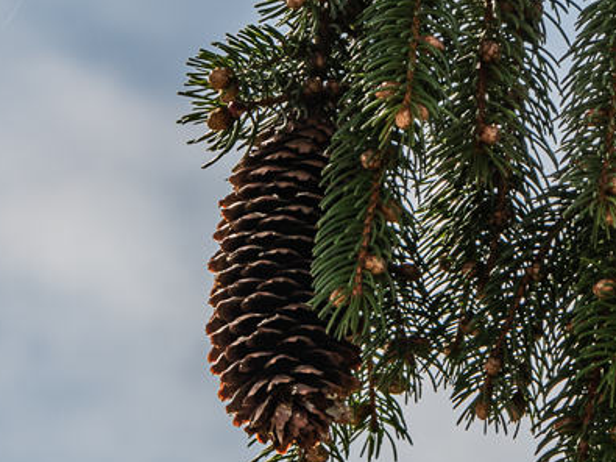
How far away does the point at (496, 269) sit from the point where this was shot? around 74.1 cm
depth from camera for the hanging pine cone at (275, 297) around 71.9 cm
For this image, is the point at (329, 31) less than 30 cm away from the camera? no
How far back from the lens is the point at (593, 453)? around 70.4 cm
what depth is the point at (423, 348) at around 74.0 cm
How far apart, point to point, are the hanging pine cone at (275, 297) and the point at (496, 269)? around 8.8 cm
